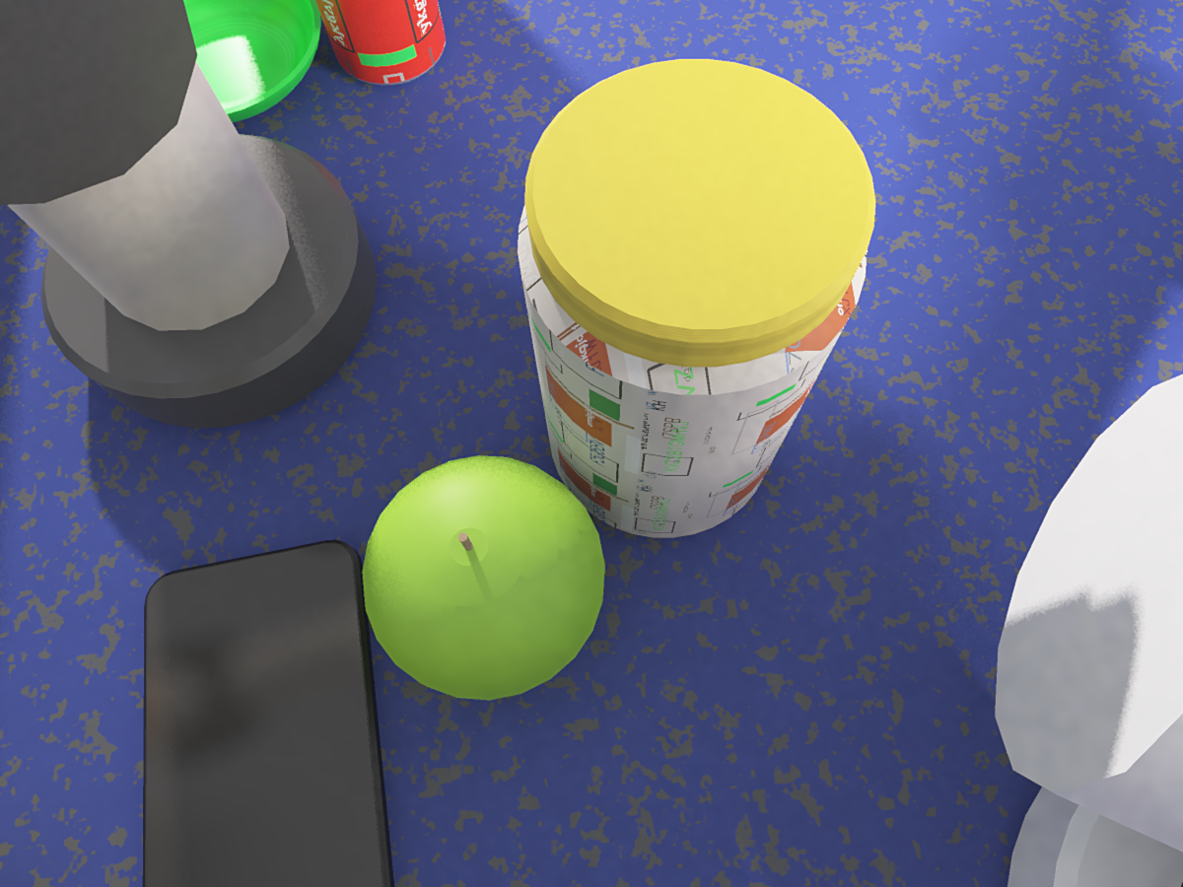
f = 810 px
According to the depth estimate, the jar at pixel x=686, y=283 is 17.0 cm from the camera.
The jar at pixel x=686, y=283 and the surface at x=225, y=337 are 19.8 cm apart.
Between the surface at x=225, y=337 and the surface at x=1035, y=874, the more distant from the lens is the surface at x=225, y=337.
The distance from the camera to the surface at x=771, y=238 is 17.4 cm.
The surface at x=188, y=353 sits 29.3 cm from the camera.
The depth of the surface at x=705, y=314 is 16.7 cm.
